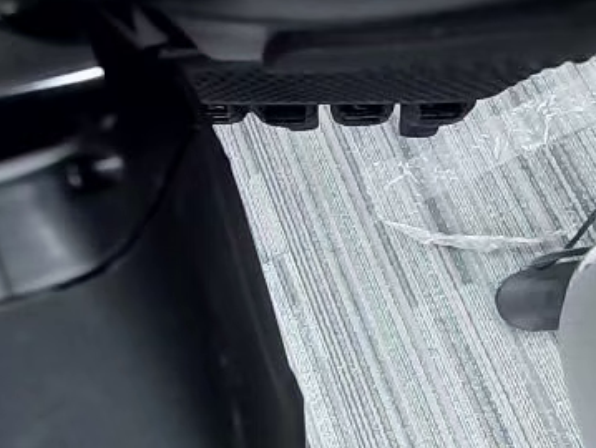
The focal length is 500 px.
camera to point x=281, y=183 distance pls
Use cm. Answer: 67.3 centimeters
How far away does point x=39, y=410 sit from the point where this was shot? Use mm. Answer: 45 millimeters
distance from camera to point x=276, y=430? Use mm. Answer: 62 millimeters
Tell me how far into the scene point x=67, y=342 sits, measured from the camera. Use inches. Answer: 1.7 inches
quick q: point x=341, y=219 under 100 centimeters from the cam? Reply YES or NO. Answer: YES
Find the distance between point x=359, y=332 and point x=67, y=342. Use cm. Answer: 59.6 centimeters
